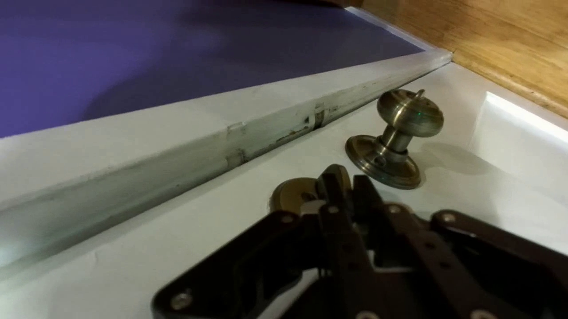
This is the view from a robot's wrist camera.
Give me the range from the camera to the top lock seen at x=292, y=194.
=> 7.3 inches.
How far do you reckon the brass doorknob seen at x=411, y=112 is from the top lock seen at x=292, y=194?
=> 4.6 inches.
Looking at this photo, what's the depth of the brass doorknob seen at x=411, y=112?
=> 9.4 inches.
